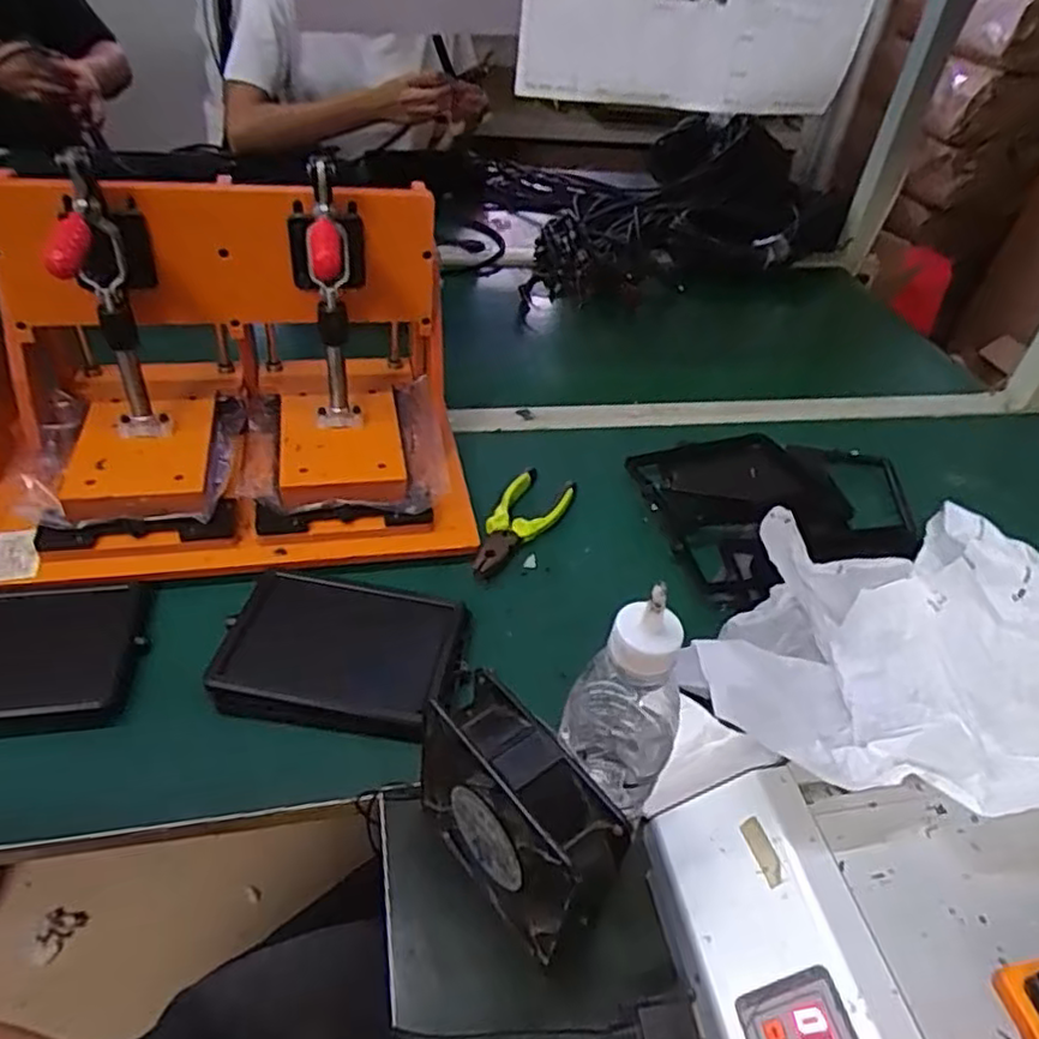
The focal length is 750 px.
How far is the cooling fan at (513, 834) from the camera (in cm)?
41.1
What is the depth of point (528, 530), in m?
0.67
